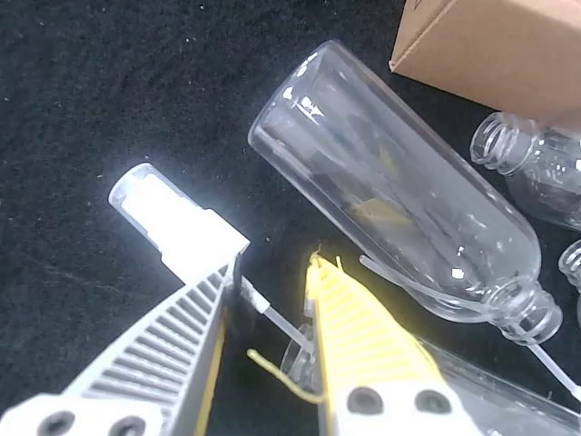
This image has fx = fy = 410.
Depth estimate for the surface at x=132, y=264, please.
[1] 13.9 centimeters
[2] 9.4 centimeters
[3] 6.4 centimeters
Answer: 1
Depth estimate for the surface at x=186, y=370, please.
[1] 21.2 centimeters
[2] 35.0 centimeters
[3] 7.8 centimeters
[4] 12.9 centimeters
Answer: 3
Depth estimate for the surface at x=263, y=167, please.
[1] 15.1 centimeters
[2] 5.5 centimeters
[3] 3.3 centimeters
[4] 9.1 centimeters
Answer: 1
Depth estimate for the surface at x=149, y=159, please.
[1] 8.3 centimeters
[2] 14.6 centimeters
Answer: 2
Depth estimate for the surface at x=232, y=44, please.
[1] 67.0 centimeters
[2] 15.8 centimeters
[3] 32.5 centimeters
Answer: 2
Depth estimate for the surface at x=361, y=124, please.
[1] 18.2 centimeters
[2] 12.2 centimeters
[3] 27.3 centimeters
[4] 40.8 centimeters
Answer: 2
